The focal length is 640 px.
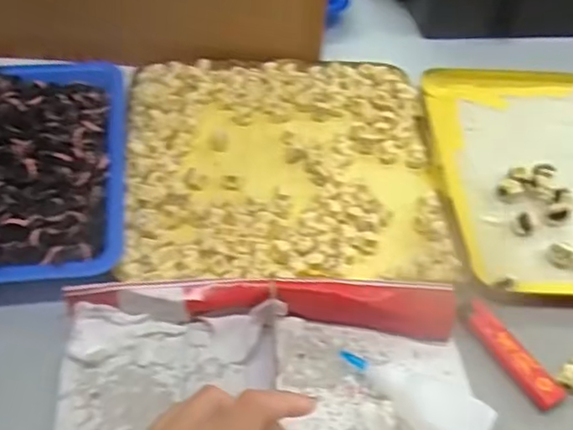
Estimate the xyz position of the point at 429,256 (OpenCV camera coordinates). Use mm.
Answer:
(98, 28, 439)

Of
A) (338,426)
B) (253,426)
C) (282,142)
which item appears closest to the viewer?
(253,426)

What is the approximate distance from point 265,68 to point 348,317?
25.2 centimetres

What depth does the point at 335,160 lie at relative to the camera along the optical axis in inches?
19.37

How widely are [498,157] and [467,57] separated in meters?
0.177

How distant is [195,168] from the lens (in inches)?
18.69

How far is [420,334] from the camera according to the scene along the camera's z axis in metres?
0.396

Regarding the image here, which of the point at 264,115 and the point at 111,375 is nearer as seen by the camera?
the point at 111,375

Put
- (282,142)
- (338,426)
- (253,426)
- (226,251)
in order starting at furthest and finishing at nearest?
(282,142)
(226,251)
(338,426)
(253,426)

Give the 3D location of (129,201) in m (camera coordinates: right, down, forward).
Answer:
(-0.108, -0.009, 0.434)

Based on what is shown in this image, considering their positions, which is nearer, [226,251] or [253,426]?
[253,426]

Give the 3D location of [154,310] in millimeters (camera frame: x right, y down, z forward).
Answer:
(-80, 58, 385)

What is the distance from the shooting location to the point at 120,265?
40.1cm

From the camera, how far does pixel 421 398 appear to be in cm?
36.0

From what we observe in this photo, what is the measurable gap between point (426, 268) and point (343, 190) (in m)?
0.086

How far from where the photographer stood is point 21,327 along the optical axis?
37.2 centimetres

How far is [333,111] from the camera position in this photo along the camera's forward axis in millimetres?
534

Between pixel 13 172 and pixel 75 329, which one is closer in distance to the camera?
pixel 75 329

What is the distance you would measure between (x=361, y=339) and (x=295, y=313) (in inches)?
1.84

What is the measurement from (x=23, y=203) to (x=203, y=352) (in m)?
0.154

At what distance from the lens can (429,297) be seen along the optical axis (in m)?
0.399

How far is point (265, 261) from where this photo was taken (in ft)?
1.376

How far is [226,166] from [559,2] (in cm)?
38.6
